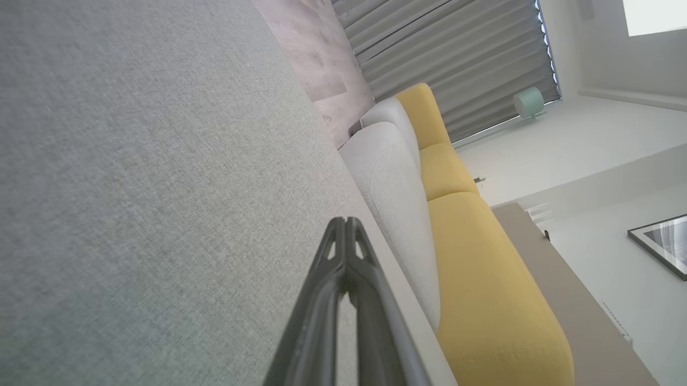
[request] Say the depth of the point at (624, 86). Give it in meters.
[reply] 2.30
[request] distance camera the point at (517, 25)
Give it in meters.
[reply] 2.79
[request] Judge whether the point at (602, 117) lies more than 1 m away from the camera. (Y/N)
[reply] Y.
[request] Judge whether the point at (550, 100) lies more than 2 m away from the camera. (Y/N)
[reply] Y.
